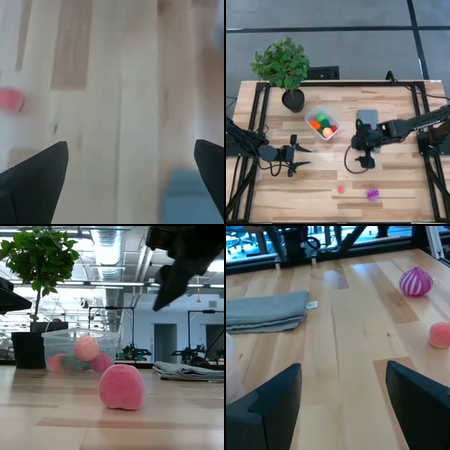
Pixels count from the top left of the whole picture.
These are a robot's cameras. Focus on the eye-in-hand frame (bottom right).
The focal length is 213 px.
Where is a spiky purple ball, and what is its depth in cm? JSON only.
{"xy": [417, 281], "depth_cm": 36.3}
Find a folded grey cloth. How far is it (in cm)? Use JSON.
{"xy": [253, 313], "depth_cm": 38.8}
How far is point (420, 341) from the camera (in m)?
0.29
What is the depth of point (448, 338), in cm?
25.8
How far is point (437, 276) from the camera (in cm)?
45.1
